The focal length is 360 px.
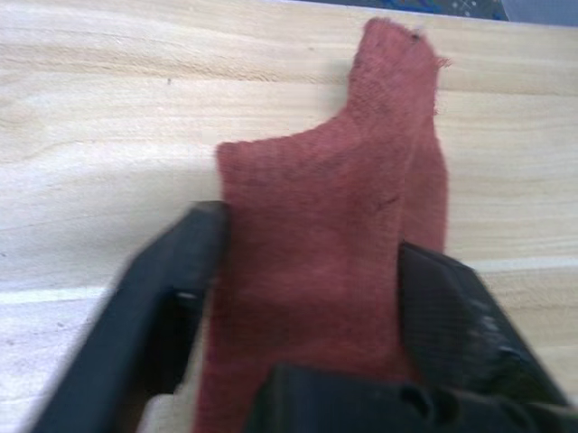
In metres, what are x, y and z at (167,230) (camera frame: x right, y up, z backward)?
(-0.027, -0.003, -0.081)

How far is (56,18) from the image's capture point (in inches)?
4.99

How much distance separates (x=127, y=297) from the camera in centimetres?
6.2

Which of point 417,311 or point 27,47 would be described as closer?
point 417,311

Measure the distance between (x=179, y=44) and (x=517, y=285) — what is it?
0.15 metres

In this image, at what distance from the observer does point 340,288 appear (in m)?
0.10

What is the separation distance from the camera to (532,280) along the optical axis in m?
0.13

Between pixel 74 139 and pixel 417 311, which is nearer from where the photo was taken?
pixel 417 311

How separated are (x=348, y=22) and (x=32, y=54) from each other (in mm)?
117

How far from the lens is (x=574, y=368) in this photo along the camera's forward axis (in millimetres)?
125

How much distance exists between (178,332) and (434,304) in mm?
56

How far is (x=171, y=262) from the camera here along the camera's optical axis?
6.9 cm

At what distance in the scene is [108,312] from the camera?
0.197 feet

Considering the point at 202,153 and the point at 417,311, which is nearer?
the point at 417,311

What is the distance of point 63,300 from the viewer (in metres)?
0.10

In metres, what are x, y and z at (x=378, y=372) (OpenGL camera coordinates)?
(0.023, -0.039, -0.090)

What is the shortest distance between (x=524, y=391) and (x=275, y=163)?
7.9 cm

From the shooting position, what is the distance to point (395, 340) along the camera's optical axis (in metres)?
0.09

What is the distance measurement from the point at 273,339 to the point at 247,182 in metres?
0.04

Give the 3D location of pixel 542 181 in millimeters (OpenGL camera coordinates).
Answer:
(103, 15, -141)

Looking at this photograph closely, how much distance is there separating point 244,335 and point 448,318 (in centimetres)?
4.9
